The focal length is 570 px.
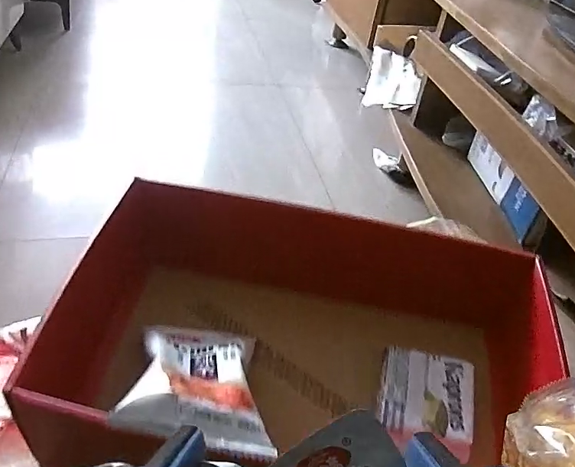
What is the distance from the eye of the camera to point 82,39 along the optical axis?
4.967ft

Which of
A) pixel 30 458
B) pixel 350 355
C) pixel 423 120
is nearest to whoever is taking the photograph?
pixel 30 458

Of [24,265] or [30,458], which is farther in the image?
[24,265]

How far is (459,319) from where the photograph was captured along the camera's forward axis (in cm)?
38.5

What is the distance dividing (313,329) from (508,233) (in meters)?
0.510

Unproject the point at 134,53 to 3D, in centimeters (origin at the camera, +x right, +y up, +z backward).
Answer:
(-41.1, 49.7, -145.7)

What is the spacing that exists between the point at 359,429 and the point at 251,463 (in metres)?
0.105

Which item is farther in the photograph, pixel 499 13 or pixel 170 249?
pixel 499 13

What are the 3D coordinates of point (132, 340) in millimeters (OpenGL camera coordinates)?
(-97, -65, -342)

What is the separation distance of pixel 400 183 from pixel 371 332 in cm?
73.9

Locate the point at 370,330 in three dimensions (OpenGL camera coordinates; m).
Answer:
(0.055, -0.064, -0.374)

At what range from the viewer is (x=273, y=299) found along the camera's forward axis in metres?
0.384

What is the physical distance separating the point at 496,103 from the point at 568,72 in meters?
0.105

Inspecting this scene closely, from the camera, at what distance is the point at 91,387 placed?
30.6 cm

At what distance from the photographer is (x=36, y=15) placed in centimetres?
165.4

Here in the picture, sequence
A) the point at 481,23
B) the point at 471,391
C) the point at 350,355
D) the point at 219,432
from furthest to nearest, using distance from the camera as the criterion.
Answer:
the point at 481,23 > the point at 350,355 > the point at 471,391 > the point at 219,432

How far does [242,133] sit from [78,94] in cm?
40.8

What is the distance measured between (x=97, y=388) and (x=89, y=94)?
3.496 feet

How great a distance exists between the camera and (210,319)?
364mm

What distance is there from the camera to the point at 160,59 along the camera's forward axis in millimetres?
1432

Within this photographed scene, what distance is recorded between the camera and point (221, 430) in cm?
22.5

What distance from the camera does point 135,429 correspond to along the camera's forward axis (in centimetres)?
22.0
